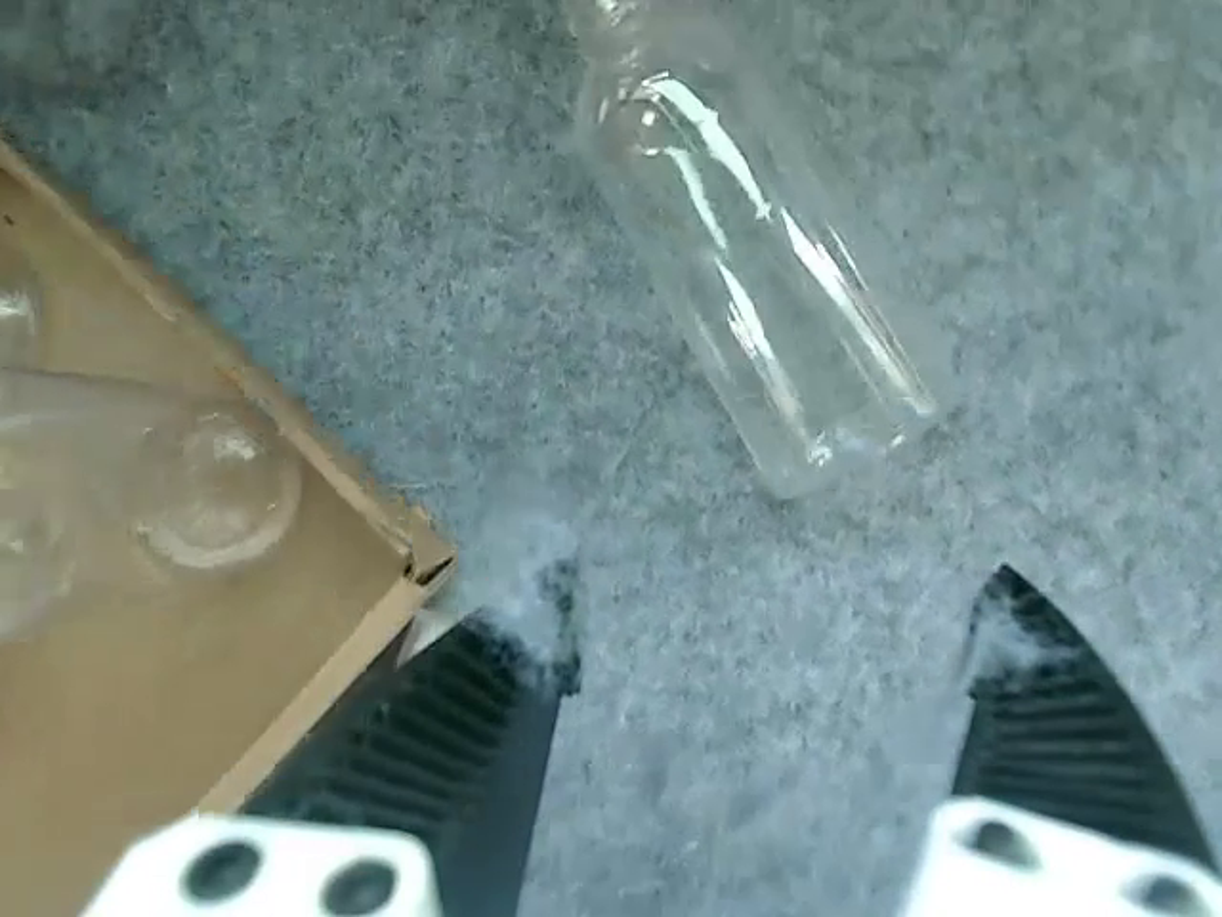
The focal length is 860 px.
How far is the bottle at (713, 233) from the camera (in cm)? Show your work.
True size ≈ 4.4 cm
Opposite edges: (652, 268), (818, 174)
Size in pixels = √((818 - 652)² + (268 - 174)²) = 191 px
Distance = focal length × true size / size in pixels = 860 × 4.4 / 191 = 19.8 cm
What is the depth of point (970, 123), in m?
0.197
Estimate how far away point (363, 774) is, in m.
0.089
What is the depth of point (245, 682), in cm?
19.6
